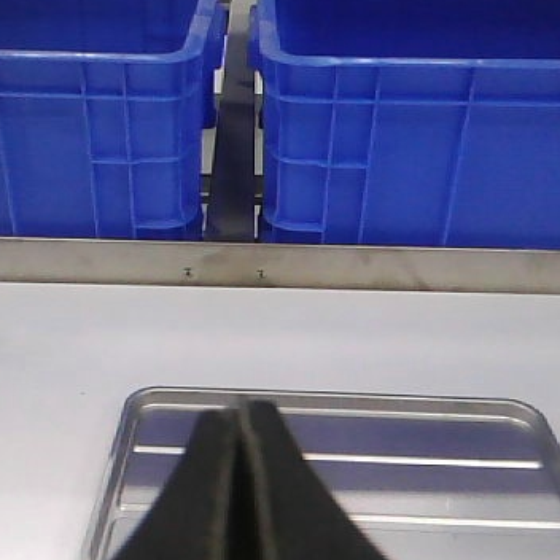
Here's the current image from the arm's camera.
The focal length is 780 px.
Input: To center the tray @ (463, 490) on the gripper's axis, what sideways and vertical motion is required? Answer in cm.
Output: 11.5 cm to the right; 17.5 cm down
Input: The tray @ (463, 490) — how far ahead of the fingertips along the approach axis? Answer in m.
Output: 0.221 m
